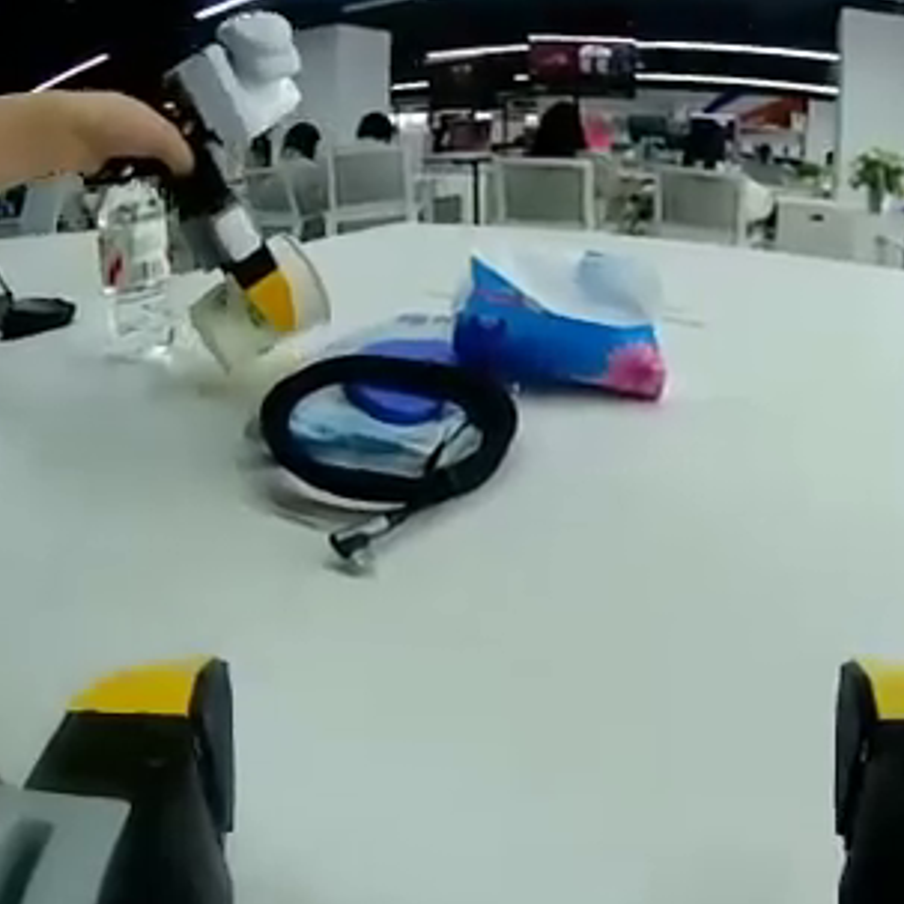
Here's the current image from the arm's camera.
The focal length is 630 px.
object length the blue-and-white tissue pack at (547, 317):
0.124 m
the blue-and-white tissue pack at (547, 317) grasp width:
0.084 m
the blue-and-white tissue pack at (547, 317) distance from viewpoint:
0.393 m
